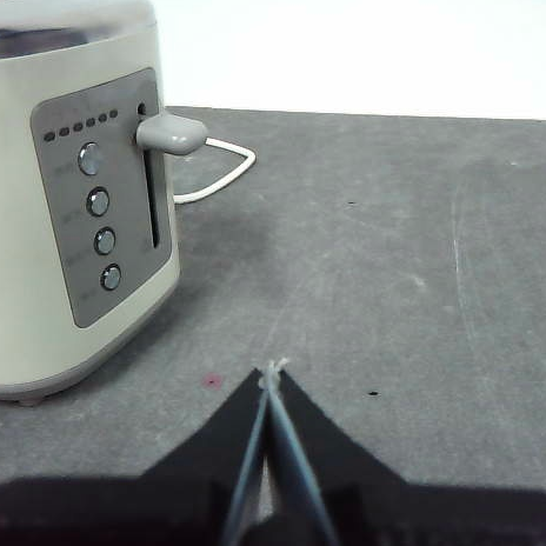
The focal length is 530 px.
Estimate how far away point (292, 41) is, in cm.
70.2
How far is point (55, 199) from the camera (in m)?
0.227
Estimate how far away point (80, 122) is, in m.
0.227
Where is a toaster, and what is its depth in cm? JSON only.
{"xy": [37, 257], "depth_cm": 23.0}
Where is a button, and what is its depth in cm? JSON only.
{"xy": [88, 159], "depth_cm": 23.6}
